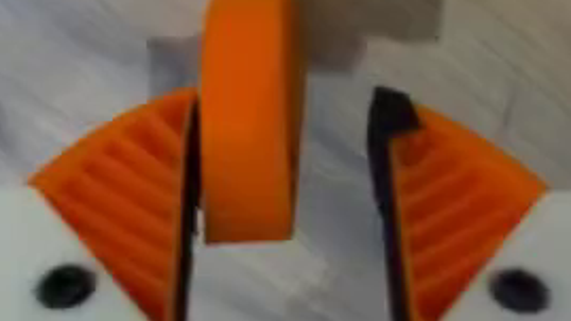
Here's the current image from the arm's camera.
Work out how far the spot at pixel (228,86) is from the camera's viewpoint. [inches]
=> roughly 7.1 in
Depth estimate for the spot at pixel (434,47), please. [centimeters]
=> roughly 24.0 cm
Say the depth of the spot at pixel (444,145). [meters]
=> roughly 0.178 m
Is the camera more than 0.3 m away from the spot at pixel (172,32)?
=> no
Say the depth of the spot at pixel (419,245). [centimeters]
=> roughly 16.1 cm
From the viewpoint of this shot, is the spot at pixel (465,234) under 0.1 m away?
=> no
